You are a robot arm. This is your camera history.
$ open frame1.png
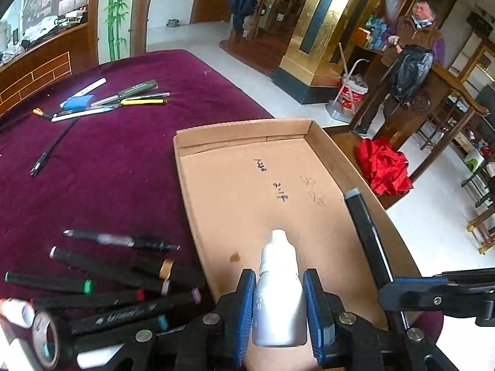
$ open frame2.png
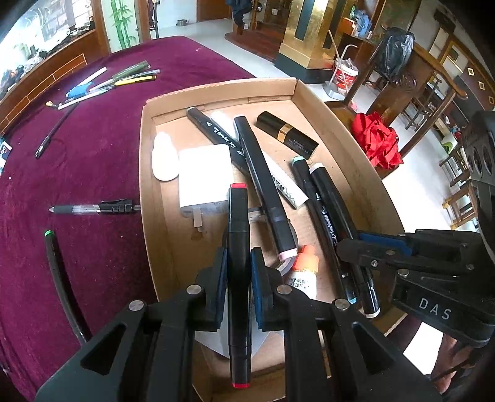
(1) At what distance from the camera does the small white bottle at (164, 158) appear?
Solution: I'd say 6.5 in.
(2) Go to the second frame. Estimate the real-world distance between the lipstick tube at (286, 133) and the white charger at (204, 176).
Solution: My estimate is 4.0 in.
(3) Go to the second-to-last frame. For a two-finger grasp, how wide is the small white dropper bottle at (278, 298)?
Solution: Probably around 0.9 in.
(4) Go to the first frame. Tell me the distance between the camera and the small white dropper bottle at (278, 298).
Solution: It's about 3.9 in away.
